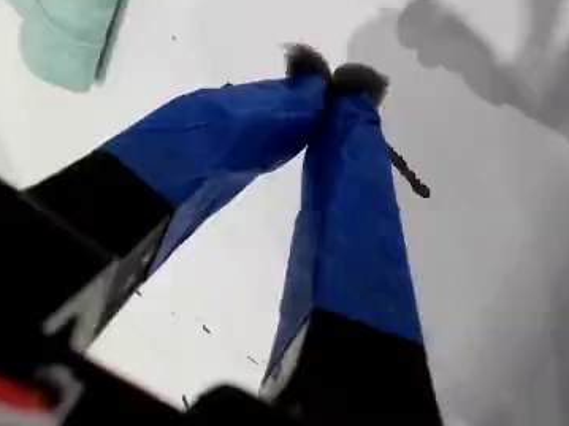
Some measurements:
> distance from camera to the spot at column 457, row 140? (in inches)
7.7 inches
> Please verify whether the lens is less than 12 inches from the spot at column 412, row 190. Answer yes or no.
yes
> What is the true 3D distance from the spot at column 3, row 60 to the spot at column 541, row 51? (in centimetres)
26.5 centimetres
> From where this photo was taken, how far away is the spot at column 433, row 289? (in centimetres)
21.1 centimetres
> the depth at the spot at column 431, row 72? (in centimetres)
19.5 centimetres
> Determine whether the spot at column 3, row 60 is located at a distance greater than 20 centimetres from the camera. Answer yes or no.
yes
